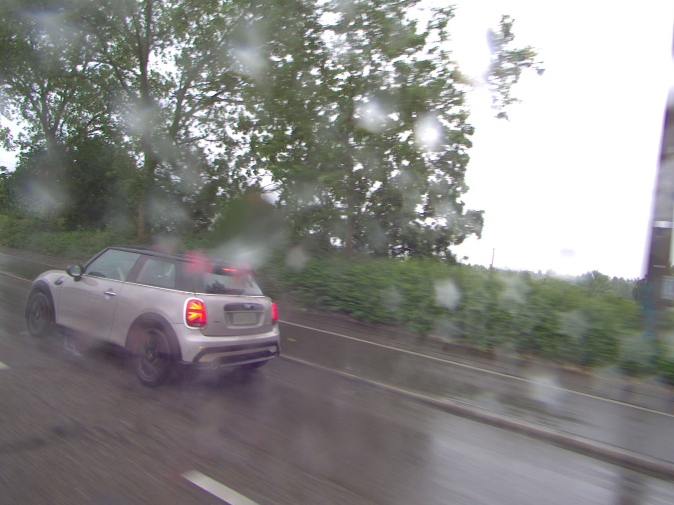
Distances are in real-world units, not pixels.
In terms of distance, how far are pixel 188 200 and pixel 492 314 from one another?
505 inches

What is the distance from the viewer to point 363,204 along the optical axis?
1359 cm

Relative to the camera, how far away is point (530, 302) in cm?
863

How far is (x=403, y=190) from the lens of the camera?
14572 millimetres

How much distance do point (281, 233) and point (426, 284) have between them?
5.90 m

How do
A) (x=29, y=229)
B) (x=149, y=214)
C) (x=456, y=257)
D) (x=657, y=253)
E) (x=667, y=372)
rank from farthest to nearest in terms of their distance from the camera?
(x=29, y=229) > (x=456, y=257) > (x=149, y=214) > (x=657, y=253) > (x=667, y=372)

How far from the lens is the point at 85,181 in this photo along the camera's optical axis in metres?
22.2

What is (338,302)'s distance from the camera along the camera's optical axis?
10.6 m

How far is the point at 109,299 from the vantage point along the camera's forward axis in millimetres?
4885

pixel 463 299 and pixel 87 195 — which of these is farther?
pixel 87 195

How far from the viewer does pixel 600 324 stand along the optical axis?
7.91m

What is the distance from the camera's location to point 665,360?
728 centimetres

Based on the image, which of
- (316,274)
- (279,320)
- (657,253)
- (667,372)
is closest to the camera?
(279,320)

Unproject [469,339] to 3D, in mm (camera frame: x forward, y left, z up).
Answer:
(9135, -2944, -1871)

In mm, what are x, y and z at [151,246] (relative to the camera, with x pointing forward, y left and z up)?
(16473, 7261, 228)

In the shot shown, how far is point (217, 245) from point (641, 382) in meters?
12.9

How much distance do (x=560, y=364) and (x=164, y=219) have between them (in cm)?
1466

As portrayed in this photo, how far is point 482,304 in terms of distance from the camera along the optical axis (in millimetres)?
9147

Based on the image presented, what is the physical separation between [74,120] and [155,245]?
12.2 m

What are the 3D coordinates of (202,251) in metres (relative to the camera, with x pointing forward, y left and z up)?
(14.42, 4.63, 0.03)

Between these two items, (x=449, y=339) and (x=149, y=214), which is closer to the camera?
(x=449, y=339)

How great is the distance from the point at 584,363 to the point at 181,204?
1397 cm

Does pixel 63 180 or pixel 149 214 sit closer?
pixel 149 214
